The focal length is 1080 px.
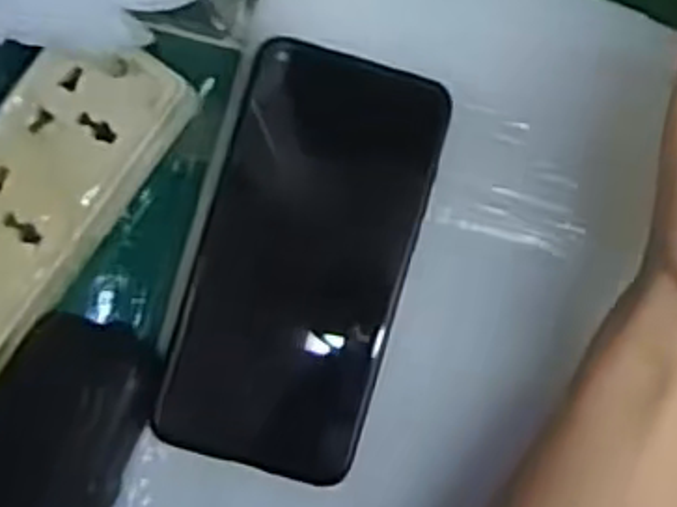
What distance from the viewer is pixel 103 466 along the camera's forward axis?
1.315 feet

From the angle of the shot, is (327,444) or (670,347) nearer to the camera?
(670,347)

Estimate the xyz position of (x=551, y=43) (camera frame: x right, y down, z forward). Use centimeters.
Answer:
(8.1, -8.0, 40.7)

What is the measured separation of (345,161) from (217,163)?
0.05m

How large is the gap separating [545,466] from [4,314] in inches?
7.78

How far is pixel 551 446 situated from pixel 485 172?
115mm

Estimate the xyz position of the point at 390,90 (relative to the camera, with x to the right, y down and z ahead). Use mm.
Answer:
(20, -61, 403)

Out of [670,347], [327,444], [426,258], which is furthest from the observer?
[426,258]

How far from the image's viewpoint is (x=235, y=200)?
1.304 ft

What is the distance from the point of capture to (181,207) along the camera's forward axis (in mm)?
418

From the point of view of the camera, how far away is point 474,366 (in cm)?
45.6

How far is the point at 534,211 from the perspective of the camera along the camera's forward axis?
0.41 m

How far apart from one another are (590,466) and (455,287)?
0.432ft

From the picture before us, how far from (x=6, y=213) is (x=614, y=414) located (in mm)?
225

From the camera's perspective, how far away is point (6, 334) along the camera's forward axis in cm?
39.6

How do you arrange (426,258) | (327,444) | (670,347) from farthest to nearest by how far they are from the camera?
(426,258), (327,444), (670,347)

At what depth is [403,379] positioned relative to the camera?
1.485 ft

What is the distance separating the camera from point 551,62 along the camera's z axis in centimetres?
40.7

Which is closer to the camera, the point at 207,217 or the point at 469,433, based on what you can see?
the point at 207,217

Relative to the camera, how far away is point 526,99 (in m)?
0.41

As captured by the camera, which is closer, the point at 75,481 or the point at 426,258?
the point at 75,481

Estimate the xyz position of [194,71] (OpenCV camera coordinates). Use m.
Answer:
(-0.055, -0.069, 0.416)

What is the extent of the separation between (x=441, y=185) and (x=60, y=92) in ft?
0.47
